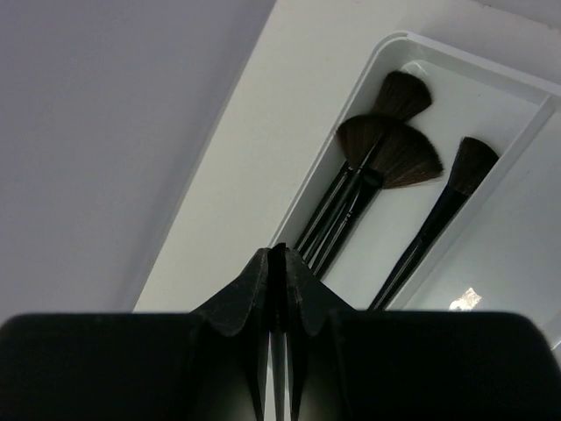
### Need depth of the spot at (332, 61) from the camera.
29.9 cm

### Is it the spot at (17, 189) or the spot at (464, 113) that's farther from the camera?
the spot at (17, 189)

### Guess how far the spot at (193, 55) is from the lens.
36.3 cm

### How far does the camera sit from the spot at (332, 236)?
27.9 cm

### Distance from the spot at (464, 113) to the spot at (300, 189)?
12.4 cm

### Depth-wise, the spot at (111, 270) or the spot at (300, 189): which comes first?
the spot at (300, 189)

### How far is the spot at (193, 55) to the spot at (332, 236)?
24.2 cm

